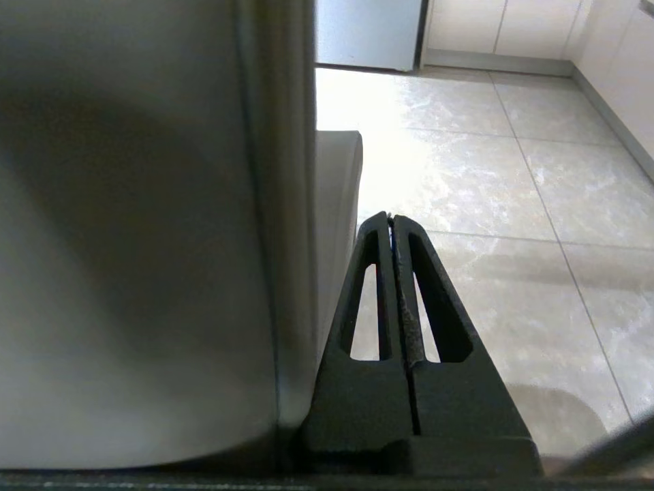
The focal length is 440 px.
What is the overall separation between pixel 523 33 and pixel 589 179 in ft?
2.995

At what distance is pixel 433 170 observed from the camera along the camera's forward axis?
1489 mm

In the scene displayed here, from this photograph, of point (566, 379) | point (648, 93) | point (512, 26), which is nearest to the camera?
point (566, 379)

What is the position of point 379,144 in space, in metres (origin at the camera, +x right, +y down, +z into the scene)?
(0.194, -0.371, 1.602)

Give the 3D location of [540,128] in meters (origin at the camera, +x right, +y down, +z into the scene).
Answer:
(0.875, -0.478, 1.732)

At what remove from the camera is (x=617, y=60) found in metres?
1.649

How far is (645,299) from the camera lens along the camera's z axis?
1.074 metres

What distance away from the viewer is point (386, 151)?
157.2cm

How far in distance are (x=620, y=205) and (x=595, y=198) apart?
8.1 cm

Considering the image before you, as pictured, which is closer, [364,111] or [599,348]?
[599,348]

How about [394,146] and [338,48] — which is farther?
[338,48]

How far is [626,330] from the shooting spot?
1.000 metres

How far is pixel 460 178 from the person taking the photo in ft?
4.780

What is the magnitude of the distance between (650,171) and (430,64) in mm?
1159

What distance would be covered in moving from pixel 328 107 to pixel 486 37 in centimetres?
88.4

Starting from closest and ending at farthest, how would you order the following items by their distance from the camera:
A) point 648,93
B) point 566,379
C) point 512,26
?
point 566,379 < point 648,93 < point 512,26

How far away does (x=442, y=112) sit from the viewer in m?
1.804

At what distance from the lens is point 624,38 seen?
1.608 meters

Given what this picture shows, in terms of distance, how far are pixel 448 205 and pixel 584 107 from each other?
3.460 ft

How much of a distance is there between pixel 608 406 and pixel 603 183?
900 millimetres

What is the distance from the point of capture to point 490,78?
6.781 feet

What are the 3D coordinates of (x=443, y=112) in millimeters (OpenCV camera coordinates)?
(491, -560, 1815)

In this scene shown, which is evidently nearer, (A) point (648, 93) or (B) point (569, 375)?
(B) point (569, 375)
